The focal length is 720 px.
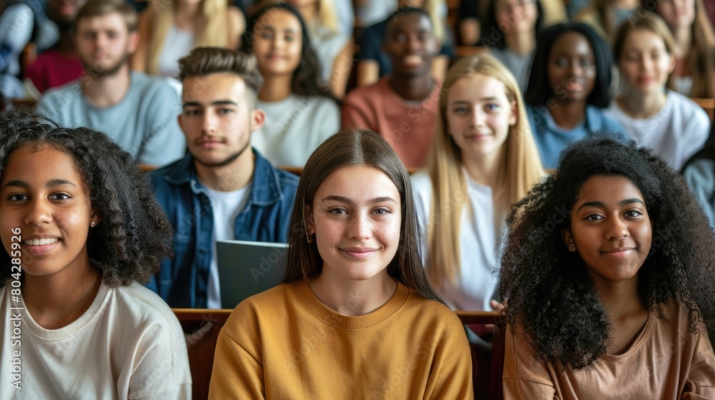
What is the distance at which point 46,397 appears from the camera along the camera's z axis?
4.71 ft

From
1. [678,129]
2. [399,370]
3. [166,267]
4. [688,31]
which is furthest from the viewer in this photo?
[688,31]

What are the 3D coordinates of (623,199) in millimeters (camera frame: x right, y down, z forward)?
(536, -1, 1446)

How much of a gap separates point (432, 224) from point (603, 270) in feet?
2.79

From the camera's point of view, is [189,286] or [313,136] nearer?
[189,286]

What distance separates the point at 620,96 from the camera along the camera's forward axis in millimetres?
3301

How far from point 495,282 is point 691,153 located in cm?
136

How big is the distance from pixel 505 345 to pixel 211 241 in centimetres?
111

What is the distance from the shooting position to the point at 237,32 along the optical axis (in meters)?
3.68

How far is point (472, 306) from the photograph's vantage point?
2.21 m

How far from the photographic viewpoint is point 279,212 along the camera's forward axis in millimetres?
2307

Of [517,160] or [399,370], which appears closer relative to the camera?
[399,370]

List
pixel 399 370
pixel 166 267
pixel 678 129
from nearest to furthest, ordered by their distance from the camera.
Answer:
pixel 399 370
pixel 166 267
pixel 678 129

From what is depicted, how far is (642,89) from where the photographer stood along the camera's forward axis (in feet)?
10.4

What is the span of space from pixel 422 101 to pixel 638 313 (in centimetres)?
186

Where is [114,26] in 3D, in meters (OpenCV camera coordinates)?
(-1.05, -0.75, 3.12)

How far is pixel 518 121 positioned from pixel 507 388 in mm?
1205

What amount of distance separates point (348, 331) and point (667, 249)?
2.27ft

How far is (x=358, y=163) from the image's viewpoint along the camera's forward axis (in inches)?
58.0

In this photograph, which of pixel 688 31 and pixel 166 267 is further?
pixel 688 31

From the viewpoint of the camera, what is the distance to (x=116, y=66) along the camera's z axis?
3074 mm

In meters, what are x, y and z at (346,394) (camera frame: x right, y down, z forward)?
(-0.02, 0.38, 1.42)

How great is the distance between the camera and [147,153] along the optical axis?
3039 millimetres
